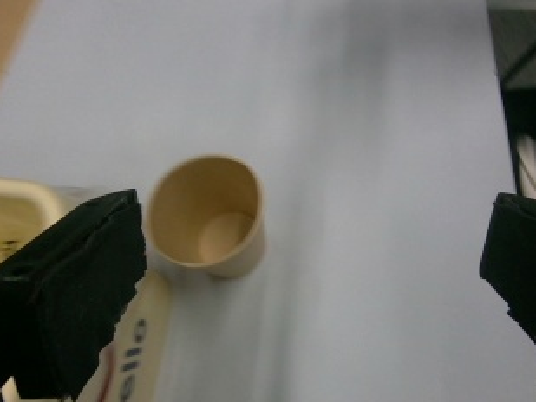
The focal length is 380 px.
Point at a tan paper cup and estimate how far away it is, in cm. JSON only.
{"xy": [207, 227], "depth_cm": 30.8}
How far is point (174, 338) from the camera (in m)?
0.28
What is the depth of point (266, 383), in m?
0.26
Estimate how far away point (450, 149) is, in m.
0.31
